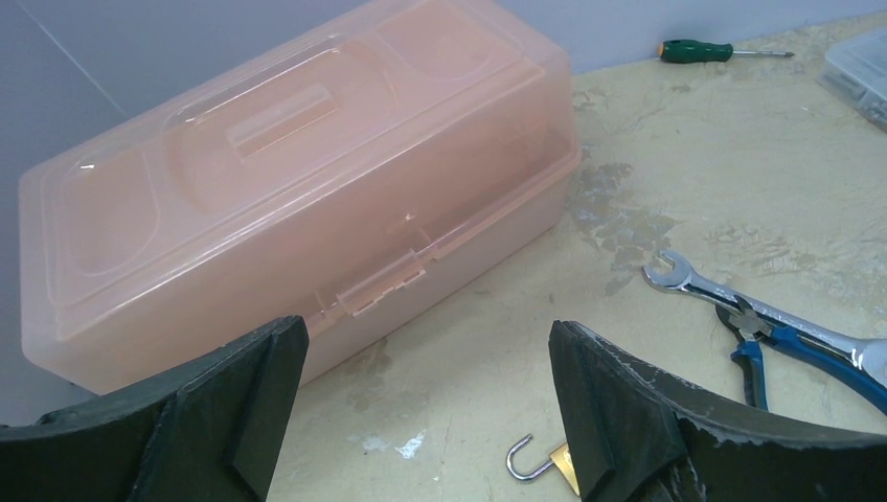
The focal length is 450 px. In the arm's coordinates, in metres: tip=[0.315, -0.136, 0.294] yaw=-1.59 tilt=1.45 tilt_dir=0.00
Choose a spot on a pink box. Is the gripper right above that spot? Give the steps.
Pink box: pixel (315, 192)
Spot straight below the gripper: (496, 471)
Error right in the image ≈ -0.091 m
Error up in the image ≈ 0.131 m
Image right, in the arm's axes = (cos(yaw), sin(yaw)) = (cos(-1.59), sin(-1.59)) = (-0.019, -1.000)
Image up, in the arm's axes = (-sin(yaw), cos(yaw)) = (1.000, -0.019)
Move = error right × image right + error up × image up = -0.091 × (-0.019, -1.000) + 0.131 × (1.000, -0.019) = (0.133, 0.089) m
Target = tip + move = (0.315, -0.136) + (0.133, 0.089) = (0.448, -0.047) m
Distance to move = √(0.133² + 0.089²) = 0.160 m
Lined up (within 0.02 m)? 0.160 ≥ 0.02, so no
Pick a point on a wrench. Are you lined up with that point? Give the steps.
Wrench: pixel (851, 358)
Spot straight below the gripper: (496, 471)
Error right in the image ≈ 0.300 m
Error up in the image ≈ 0.075 m
Image right, in the arm's axes = (cos(yaw), sin(yaw)) = (cos(-1.59), sin(-1.59)) = (-0.019, -1.000)
Image up, in the arm's axes = (-sin(yaw), cos(yaw)) = (1.000, -0.019)
Move = error right × image right + error up × image up = 0.300 × (-0.019, -1.000) + 0.075 × (1.000, -0.019) = (0.069, -0.301) m
Target = tip + move = (0.315, -0.136) + (0.069, -0.301) = (0.384, -0.437) m
Distance to move = √(0.069² + (-0.301)²) = 0.309 m
Lined up (within 0.02 m)? 0.309 ≥ 0.02, so no
